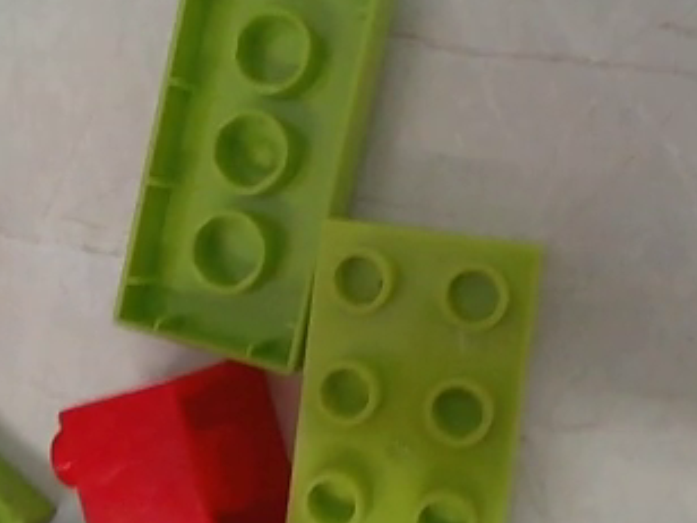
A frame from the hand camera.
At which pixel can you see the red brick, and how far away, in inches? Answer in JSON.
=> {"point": [179, 476], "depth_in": 4.8}
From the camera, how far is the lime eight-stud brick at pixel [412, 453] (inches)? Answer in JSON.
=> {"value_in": 5.0}
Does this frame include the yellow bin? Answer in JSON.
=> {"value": false}
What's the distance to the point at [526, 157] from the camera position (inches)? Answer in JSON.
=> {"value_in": 5.5}
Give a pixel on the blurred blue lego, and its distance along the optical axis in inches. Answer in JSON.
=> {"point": null, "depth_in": null}
